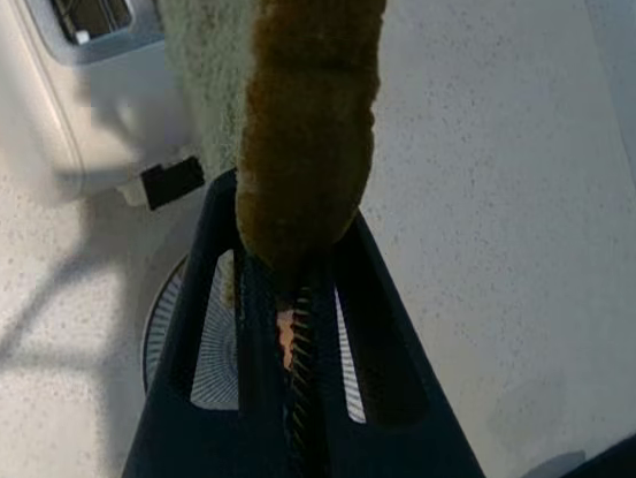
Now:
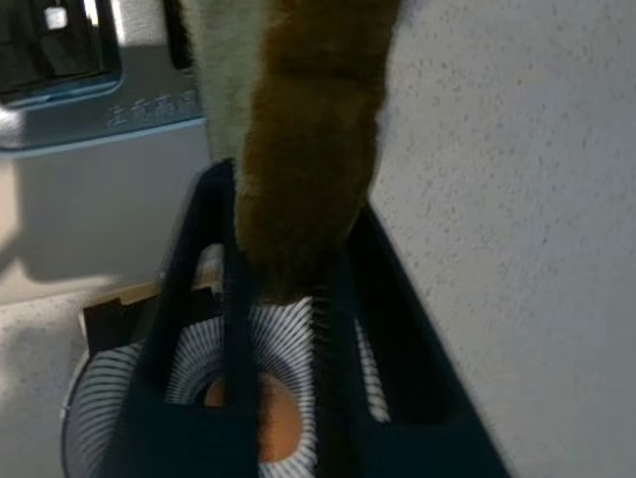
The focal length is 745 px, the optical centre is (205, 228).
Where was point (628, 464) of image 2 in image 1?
[624, 365]
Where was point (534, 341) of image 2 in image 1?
[496, 265]
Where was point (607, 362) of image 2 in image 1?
[565, 273]
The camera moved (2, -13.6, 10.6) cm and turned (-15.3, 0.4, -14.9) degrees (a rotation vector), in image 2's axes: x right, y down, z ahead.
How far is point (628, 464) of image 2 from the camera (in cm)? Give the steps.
In image 1: (624, 365)
Lens distortion: small
Corrected for the turn = (624, 365) rotated by (15.3, -0.4, 14.9) degrees = (582, 265)
Disparity in y = 265 − 464 = -199 px
Pixels from centre = 265 − 228 = 37 px
Depth = (focal length × move down − pixels from centre × move ahead) ÷ disparity = (745 × (-13.6) − 37 × 10.6) ÷ (-199) = (-10132 − 392.2) ÷ (-199) = -10524.2 ÷ (-199) = 52.9 cm
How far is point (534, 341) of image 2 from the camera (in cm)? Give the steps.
In image 1: (496, 265)
Lens distortion: small
Corrected for the turn = (496, 265) rotated by (15.3, -0.4, 14.9) degrees = (499, 141)
Disparity in y = 141 − 341 = -200 px
Pixels from centre = 141 − 228 = -87 px
Depth = (focal length × move down − pixels from centre × move ahead) ÷ disparity = (745 × (-13.6) − (-87) × 10.6) ÷ (-200) = (-10132 − (-922.2)) ÷ (-200) = -9209.8 ÷ (-200) = 46.0 cm
